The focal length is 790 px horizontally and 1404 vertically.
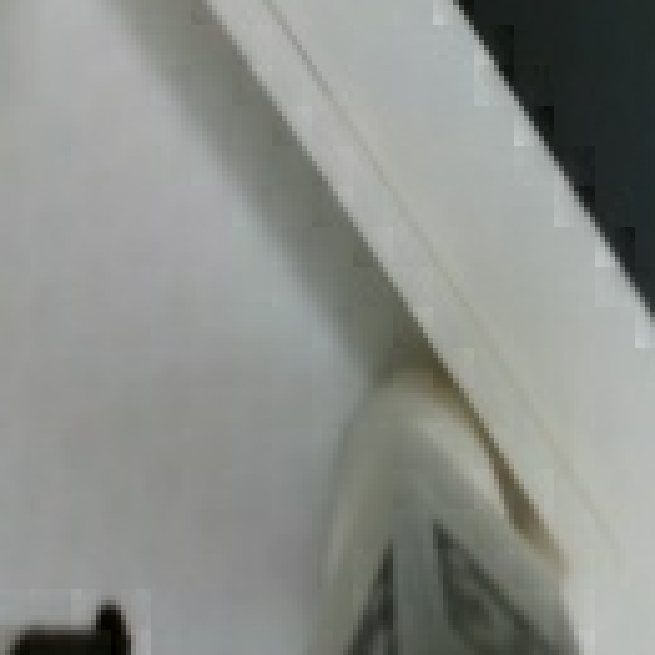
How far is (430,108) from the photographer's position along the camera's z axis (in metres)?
0.129

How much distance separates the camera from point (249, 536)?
0.538 feet

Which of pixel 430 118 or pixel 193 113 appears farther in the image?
pixel 193 113

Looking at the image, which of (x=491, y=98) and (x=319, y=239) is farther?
(x=319, y=239)

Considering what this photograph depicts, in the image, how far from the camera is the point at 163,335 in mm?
161

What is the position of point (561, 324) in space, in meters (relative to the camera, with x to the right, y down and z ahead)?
(0.039, 0.000, 0.131)

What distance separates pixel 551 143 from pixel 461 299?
0.038m

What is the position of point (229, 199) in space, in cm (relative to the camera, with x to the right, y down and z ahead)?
(-1.9, -1.4, 15.7)

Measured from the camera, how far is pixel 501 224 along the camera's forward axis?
0.130m

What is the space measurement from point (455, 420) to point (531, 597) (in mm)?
31

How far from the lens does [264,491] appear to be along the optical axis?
0.163 metres

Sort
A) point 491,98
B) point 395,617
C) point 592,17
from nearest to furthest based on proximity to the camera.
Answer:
point 395,617 → point 491,98 → point 592,17

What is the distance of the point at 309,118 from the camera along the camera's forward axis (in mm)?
130

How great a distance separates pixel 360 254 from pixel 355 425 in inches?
0.75

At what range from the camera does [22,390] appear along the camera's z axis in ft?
0.537

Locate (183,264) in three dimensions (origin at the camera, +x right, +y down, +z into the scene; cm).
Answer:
(-2.8, -0.7, 15.9)

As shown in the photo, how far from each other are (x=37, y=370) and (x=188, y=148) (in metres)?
0.039

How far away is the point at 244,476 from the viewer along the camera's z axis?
0.163m

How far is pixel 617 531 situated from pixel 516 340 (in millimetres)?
26

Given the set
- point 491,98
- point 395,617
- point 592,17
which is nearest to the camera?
point 395,617

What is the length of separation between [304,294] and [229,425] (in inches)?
0.84

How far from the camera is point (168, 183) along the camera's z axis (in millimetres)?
158

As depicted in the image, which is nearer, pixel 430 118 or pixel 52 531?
pixel 430 118
